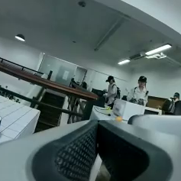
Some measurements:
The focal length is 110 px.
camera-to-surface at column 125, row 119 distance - 1.54 m
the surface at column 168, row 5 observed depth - 1.23 m
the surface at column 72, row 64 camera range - 5.17 m
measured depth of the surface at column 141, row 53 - 4.01 m
